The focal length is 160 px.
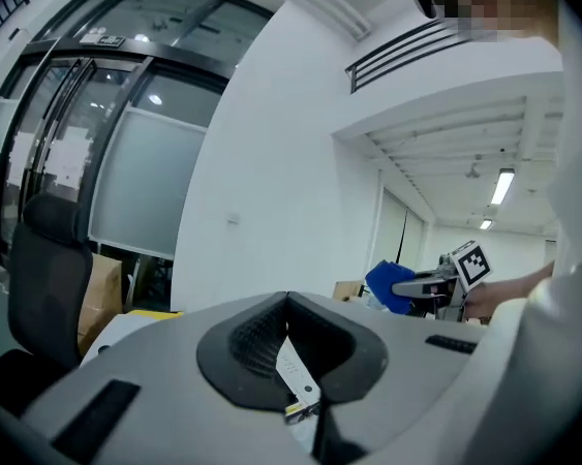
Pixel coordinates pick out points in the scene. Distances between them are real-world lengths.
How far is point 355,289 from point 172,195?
2348mm

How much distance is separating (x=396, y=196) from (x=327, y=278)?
7.771 feet

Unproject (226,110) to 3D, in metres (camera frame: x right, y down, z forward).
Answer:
(-0.500, -0.955, 0.953)

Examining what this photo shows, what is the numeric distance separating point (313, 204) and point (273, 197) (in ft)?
1.43

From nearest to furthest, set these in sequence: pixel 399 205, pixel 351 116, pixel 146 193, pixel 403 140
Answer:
pixel 146 193, pixel 351 116, pixel 403 140, pixel 399 205

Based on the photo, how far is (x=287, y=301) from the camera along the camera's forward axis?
0.10 metres

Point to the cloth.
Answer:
(389, 282)

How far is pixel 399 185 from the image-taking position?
8.053 feet

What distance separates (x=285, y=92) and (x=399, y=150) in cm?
169.9

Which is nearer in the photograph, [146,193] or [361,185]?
[146,193]

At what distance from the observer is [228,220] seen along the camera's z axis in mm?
1120

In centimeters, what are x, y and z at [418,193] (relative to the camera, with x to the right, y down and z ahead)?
(281.6, -79.2, 285.5)

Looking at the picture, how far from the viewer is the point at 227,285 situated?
1176mm

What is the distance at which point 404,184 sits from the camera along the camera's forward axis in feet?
8.11

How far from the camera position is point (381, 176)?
2.11 metres

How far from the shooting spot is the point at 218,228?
42.88 inches

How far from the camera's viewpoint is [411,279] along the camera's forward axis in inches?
10.65

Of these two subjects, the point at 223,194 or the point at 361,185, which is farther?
the point at 361,185
